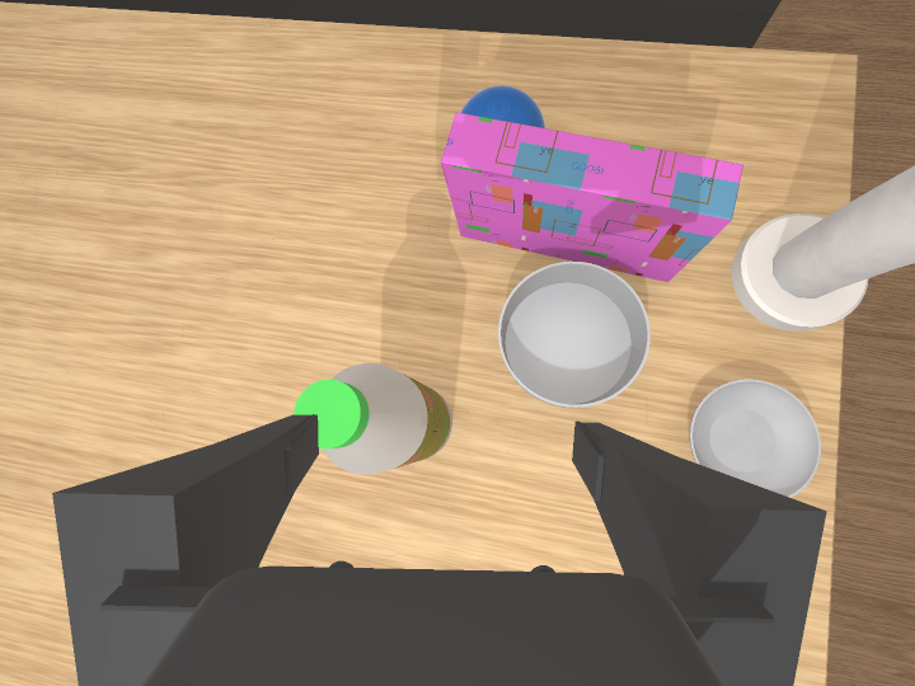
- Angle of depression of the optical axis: 78°
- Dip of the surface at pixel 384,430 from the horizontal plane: 66°
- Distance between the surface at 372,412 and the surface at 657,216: 0.208 meters
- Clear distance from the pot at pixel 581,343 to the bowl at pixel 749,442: 0.051 meters
